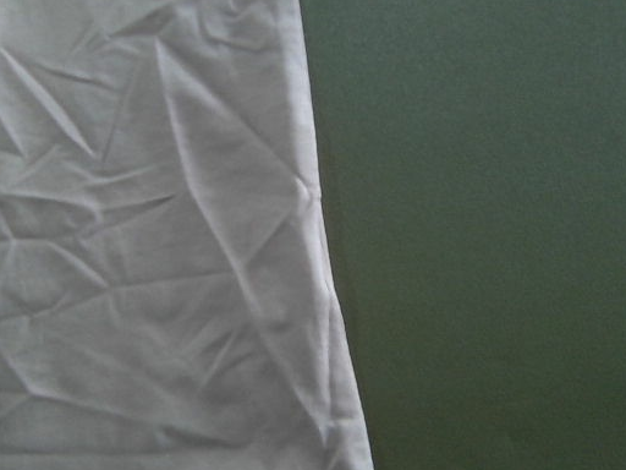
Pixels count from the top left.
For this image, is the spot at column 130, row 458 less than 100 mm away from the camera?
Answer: No
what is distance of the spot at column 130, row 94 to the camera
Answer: About 189 mm.
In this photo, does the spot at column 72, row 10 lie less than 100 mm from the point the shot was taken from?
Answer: No
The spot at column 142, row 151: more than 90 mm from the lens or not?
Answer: Yes
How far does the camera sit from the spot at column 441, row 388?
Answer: 170 mm, roughly.
